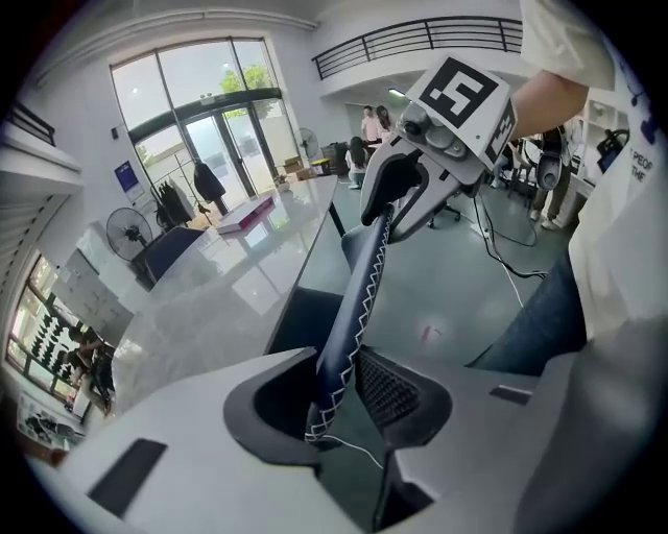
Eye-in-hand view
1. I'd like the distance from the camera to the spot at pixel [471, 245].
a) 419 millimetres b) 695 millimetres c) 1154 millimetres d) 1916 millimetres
c) 1154 millimetres
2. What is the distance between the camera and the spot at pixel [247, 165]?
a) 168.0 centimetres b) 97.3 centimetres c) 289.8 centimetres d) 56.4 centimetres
c) 289.8 centimetres
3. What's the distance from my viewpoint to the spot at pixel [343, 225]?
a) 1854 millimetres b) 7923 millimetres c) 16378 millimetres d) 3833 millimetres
a) 1854 millimetres
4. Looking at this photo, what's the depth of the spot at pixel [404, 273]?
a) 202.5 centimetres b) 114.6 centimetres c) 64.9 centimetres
b) 114.6 centimetres
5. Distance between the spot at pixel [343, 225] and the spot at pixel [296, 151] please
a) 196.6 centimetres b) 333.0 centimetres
b) 333.0 centimetres
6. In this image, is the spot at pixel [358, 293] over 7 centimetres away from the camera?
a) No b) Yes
b) Yes
